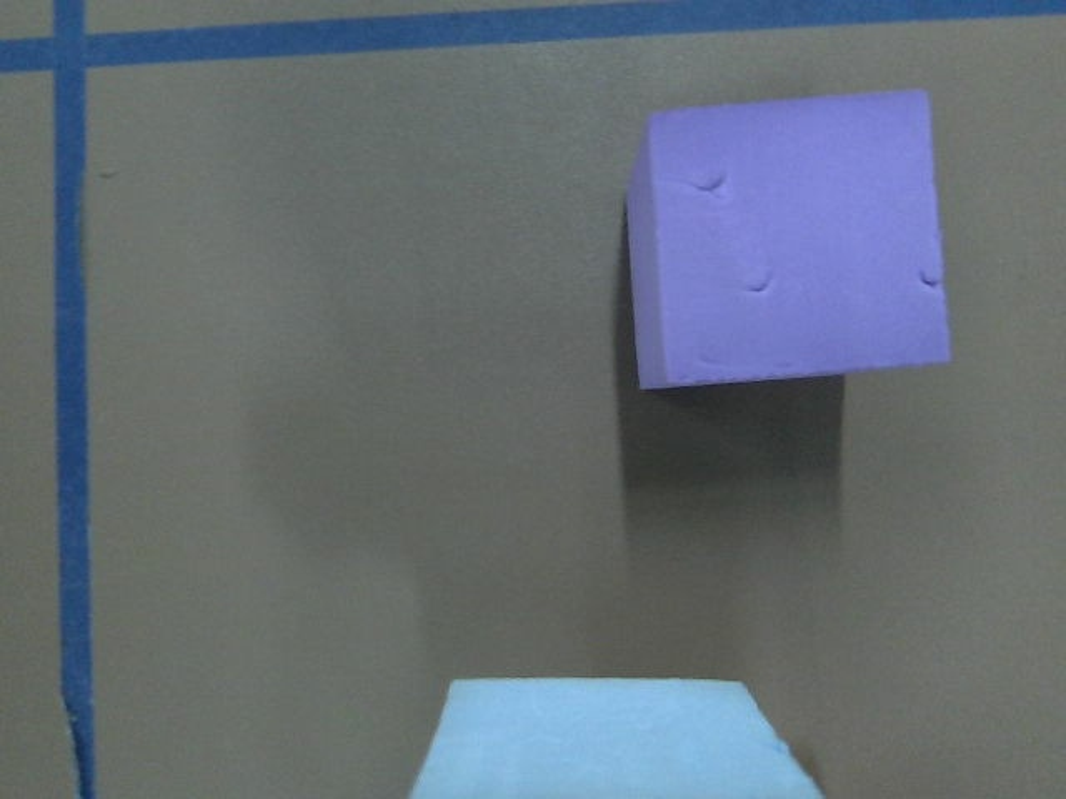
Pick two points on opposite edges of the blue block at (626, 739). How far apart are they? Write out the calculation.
True span ~ 6.0 cm
Edge pixels: (435, 739), (780, 739)
Span in the image = 780 - 435 = 345 px
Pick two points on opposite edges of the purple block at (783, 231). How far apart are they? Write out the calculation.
True span ~ 5.8 cm
Edge pixels: (773, 102), (795, 376)
Span in the image = sqrt((795 - 773)**2 + (376 - 102)**2) = 275 px
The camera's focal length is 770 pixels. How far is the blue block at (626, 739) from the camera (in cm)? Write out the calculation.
Distance from the camera = focal length * true span / span in the image = 770 * 6.0 / 345 = 13.4 cm
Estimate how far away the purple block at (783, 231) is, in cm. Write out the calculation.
Distance from the camera = focal length * true span / span in the image = 770 * 5.8 / 275 = 16.2 cm
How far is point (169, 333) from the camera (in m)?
0.226
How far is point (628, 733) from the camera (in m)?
0.136
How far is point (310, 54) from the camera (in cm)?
22.6
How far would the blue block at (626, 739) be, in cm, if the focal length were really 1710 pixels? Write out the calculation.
Distance from the camera = focal length * true span / span in the image = 1710 * 6.0 / 345 = 29.7 cm
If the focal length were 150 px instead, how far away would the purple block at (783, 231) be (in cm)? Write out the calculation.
Distance from the camera = focal length * true span / span in the image = 150 * 5.8 / 275 = 3.2 cm
